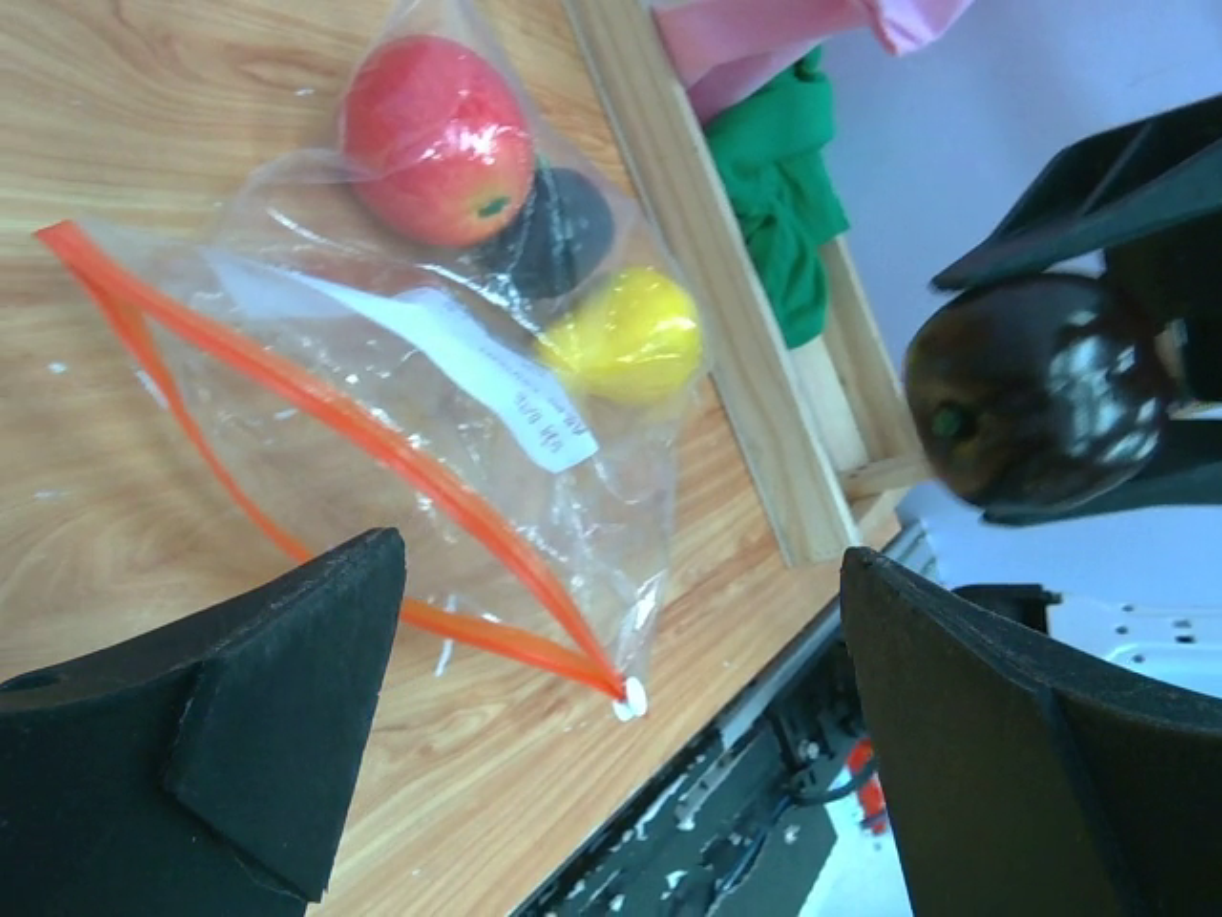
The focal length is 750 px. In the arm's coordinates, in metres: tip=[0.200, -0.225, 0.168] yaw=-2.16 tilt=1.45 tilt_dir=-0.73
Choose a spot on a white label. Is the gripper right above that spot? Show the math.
White label: pixel (520, 390)
Going straight down, the gripper lands at: (258, 672)
Error right in the image ≈ 0.024 m
Error up in the image ≈ 0.083 m
Image right, in the arm's axes = (cos(yaw), sin(yaw)) = (cos(-2.16), sin(-2.16)) = (-0.556, -0.831)
Image up, in the arm's axes = (-sin(yaw), cos(yaw)) = (0.831, -0.556)
Move = error right × image right + error up × image up = 0.024 × (-0.556, -0.831) + 0.083 × (0.831, -0.556) = (0.056, -0.066) m
Goal = tip + move = (0.200, -0.225) + (0.056, -0.066) = (0.256, -0.291) m
Length of the move = √(0.056² + (-0.066)²) = 0.087 m
Lined up (within 0.02 m)? 0.087 ≥ 0.02, so no
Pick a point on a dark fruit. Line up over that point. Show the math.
Dark fruit: pixel (1037, 383)
Going straight down, the gripper lands at: (258, 672)
Error right in the image ≈ 0.069 m
Error up in the image ≈ 0.048 m
Image right, in the arm's axes = (cos(yaw), sin(yaw)) = (cos(-2.16), sin(-2.16)) = (-0.556, -0.831)
Image up, in the arm's axes = (-sin(yaw), cos(yaw)) = (0.831, -0.556)
Move = error right × image right + error up × image up = 0.069 × (-0.556, -0.831) + 0.048 × (0.831, -0.556) = (0.002, -0.084) m
Goal = tip + move = (0.200, -0.225) + (0.002, -0.084) = (0.202, -0.309) m
Length of the move = √(0.002² + (-0.084)²) = 0.084 m
Lined up to begin with (within 0.02 m)? 0.084 ≥ 0.02, so no
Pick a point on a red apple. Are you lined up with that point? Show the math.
Red apple: pixel (434, 125)
Going straight down, the gripper lands at: (258, 672)
Error right in the image ≈ -0.019 m (measured in the arm's xy plane; from this camera angle, the point appears right of the landing spot)
Error up in the image ≈ 0.189 m
Image right, in the arm's axes = (cos(yaw), sin(yaw)) = (cos(-2.16), sin(-2.16)) = (-0.556, -0.831)
Image up, in the arm's axes = (-sin(yaw), cos(yaw)) = (0.831, -0.556)
Move = error right × image right + error up × image up = -0.019 × (-0.556, -0.831) + 0.189 × (0.831, -0.556) = (0.168, -0.089) m
Goal = tip + move = (0.200, -0.225) + (0.168, -0.089) = (0.368, -0.314) m
Length of the move = √(0.168² + (-0.089)²) = 0.190 m
Lined up (within 0.02 m)? 0.190 ≥ 0.02, so no
